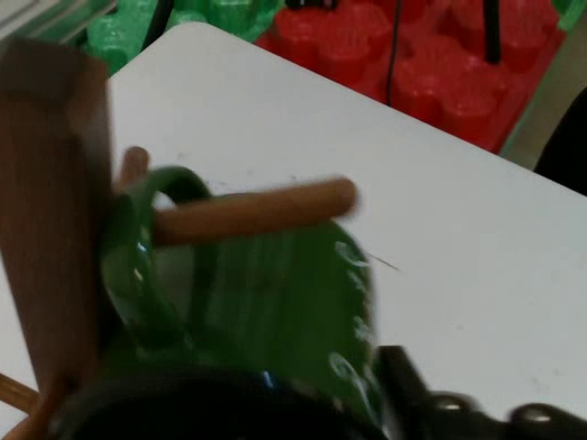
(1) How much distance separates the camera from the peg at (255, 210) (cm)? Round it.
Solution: It's 15 cm away.
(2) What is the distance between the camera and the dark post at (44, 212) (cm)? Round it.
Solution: The depth is 15 cm.
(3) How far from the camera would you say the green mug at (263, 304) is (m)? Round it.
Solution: It's 0.17 m away.
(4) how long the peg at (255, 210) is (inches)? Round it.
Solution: It comes to about 2 in.
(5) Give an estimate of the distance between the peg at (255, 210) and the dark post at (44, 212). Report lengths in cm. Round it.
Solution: It comes to 5 cm.
